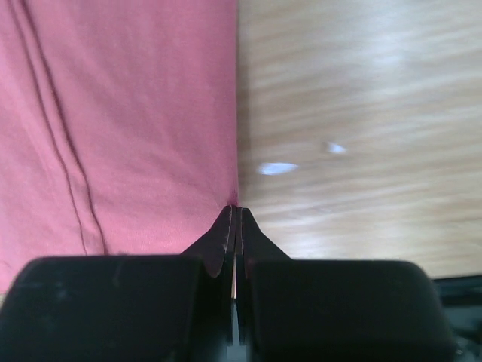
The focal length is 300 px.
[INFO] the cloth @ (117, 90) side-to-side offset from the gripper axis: 6 cm to the left
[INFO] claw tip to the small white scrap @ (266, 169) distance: 3 cm
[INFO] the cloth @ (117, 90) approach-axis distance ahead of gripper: 4 cm
